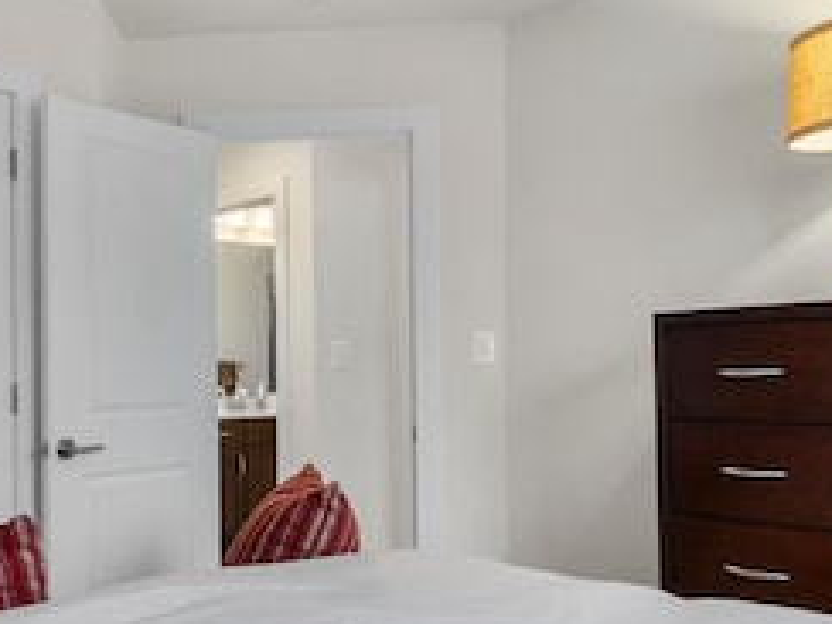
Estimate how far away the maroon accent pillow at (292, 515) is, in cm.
213.3
